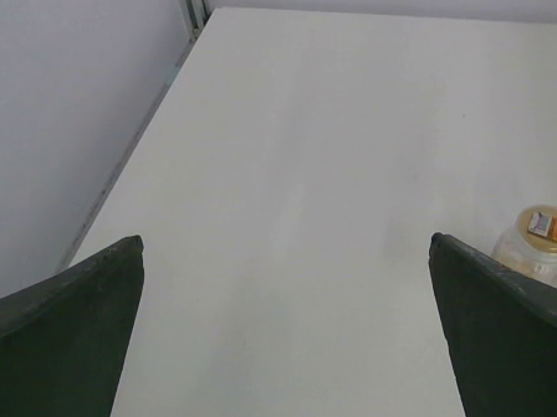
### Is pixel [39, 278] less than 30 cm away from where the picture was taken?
no

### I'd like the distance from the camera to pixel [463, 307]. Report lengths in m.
Pixel [463, 307] sits about 0.123 m away.

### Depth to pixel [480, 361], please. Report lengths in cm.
11.2 cm, roughly.

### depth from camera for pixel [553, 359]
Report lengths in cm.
About 8.0 cm.

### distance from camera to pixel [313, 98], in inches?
Pixel [313, 98] sits about 21.5 in away.

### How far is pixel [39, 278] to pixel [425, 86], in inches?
Looks like 17.9 in.

